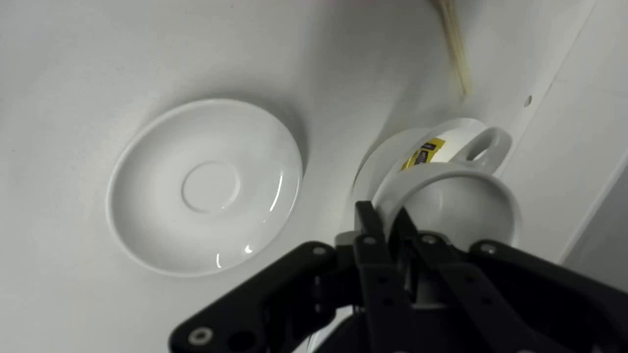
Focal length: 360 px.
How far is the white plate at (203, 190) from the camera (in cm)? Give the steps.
True size ≈ 12.0 cm
Edges: (127, 252), (281, 123)
Apparent size = √((281 − 127)² + (252 − 123)²) = 201 px
Depth = focal length × true size / apparent size = 360 × 12.0 / 201 = 21.5 cm
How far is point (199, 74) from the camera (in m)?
0.201
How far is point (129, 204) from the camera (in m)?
0.206
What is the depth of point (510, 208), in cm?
18.7
